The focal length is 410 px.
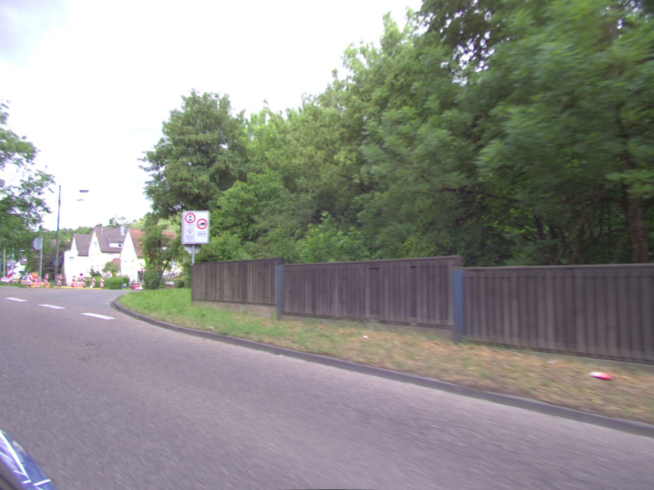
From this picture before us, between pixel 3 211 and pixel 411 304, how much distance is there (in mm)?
38669

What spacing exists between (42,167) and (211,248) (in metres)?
23.7

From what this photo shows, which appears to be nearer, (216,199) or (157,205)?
(216,199)

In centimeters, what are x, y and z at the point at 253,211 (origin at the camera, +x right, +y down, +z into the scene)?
(-498, -220, 2776)

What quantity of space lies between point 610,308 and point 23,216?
137 feet

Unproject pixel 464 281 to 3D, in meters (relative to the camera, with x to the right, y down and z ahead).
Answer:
(1.84, 0.47, 5.42)

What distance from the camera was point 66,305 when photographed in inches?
505

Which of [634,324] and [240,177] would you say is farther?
[240,177]

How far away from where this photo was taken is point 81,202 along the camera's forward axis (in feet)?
127

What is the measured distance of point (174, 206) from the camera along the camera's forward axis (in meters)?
29.2

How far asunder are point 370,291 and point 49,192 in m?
39.1

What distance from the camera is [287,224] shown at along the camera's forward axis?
24.6 metres

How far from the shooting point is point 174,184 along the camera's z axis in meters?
28.3

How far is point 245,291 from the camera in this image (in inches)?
364

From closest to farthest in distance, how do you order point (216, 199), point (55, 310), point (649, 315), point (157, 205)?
point (649, 315) < point (55, 310) < point (216, 199) < point (157, 205)

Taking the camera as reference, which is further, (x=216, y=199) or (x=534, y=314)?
(x=216, y=199)

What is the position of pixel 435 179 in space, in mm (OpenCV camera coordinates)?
(2711, -1584, 10142)

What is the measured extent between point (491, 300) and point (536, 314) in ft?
1.76

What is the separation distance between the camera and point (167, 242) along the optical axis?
46293mm

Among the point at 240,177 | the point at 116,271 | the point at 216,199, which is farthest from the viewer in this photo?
the point at 116,271

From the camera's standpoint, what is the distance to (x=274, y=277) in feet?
27.6

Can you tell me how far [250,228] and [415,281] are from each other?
72.0 ft

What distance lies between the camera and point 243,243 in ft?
91.5
